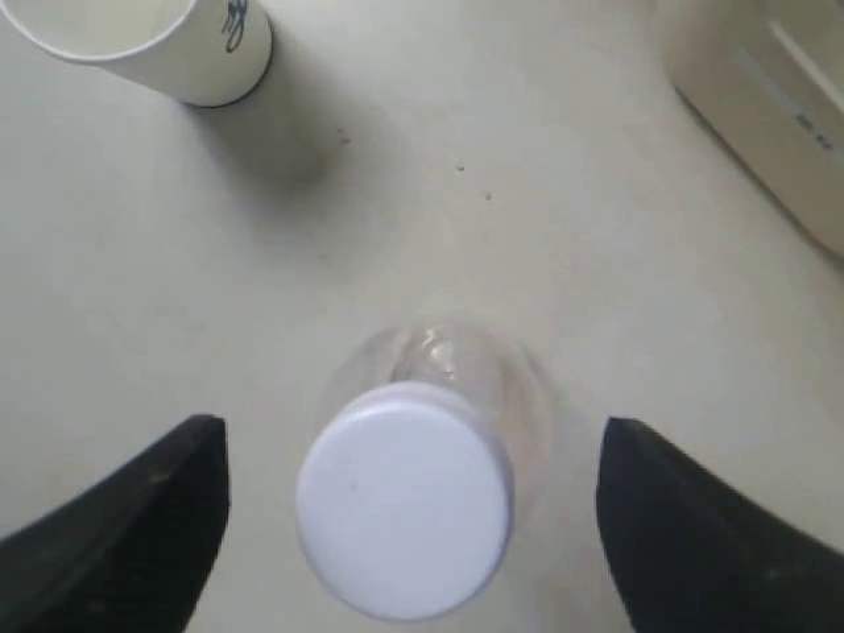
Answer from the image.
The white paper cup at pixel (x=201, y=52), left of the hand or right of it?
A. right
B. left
B.
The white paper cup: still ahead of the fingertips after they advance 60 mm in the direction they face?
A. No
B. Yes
B.
